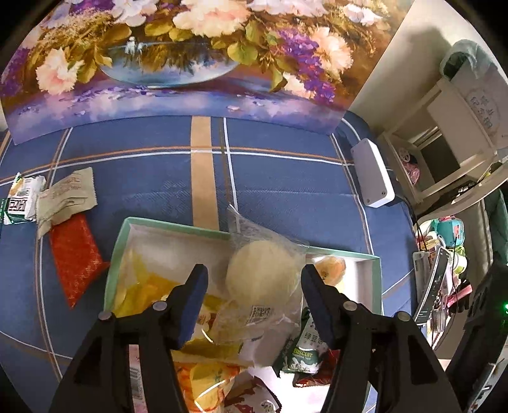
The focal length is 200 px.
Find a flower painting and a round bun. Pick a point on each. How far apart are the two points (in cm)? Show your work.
Flower painting: pixel (284, 62), depth ~ 18.6 cm
Round bun: pixel (263, 273), depth ~ 13.0 cm
Gap in the image plane ~ 23.6 cm
Depth gap = 18.6 - 13.0 = 5.6 cm
Distance = sqrt(gap in the image plane**2 + depth gap**2) = sqrt(23.6**2 + 5.6**2) = 24.3 cm
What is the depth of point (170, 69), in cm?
16.3
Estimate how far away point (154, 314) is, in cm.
6.8
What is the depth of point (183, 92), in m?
0.198
